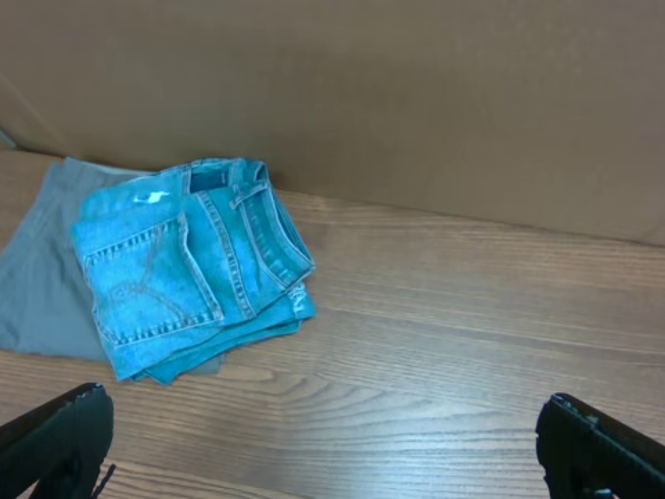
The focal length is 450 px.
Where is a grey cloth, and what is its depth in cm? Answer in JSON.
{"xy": [27, 316], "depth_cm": 51.9}
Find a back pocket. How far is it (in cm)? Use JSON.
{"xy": [153, 293], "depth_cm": 49.0}
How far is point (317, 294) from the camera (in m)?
0.584
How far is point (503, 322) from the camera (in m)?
0.574
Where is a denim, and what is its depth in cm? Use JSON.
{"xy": [196, 261], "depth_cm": 49.5}
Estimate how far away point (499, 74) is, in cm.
40.7
